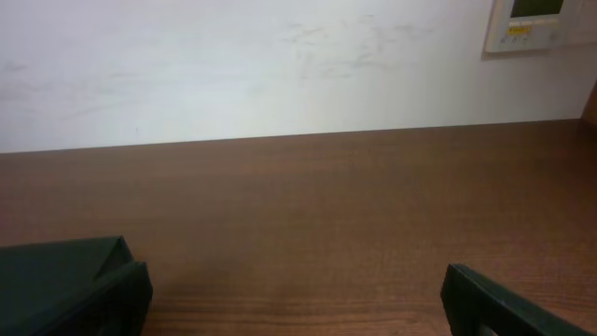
Relative to my fingers, the container at (56, 266) is on my left.
The axial distance from the jaws to the container at (56, 266) is 10.6 cm.
